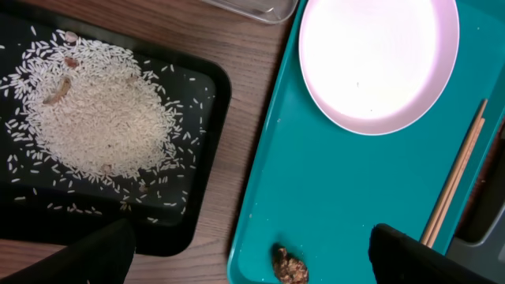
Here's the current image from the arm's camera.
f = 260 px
Operator: Would a gripper entering from the left border of the photo reach the teal tray near (339, 181) sooner than one entering from the right border?
Robot: No
Operator: Which way should the black tray near (30, 223) slide to get closer to the centre of the photo, left or right?
Robot: Right
